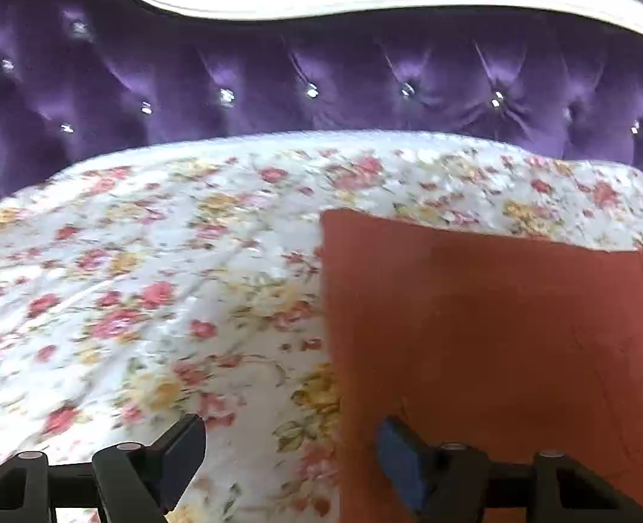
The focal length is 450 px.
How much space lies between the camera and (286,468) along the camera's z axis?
0.623 ft

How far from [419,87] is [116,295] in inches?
14.60

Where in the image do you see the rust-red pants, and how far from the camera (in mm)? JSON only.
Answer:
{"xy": [525, 354], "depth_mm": 207}

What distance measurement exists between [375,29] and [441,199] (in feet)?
0.703

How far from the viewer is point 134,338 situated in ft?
0.832

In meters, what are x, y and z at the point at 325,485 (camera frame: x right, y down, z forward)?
(0.003, 0.099, 0.182)

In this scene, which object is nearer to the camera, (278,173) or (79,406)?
(79,406)

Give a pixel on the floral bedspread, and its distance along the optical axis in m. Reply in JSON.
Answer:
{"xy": [84, 311], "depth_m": 0.277}

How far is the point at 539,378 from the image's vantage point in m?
0.196

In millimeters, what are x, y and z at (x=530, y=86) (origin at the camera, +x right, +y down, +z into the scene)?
(233, -202, 439)

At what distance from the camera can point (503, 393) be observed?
191 mm

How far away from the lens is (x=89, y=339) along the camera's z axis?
0.256m

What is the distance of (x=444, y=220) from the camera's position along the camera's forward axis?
349 millimetres

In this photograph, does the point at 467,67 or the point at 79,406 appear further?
the point at 467,67

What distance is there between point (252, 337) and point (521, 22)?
0.444 meters

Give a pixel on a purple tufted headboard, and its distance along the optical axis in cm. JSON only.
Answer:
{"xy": [234, 75], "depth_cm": 47.7}

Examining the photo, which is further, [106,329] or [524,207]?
[524,207]

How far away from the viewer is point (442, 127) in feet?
1.563

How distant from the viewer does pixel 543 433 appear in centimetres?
17.2

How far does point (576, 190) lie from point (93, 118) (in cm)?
54.4
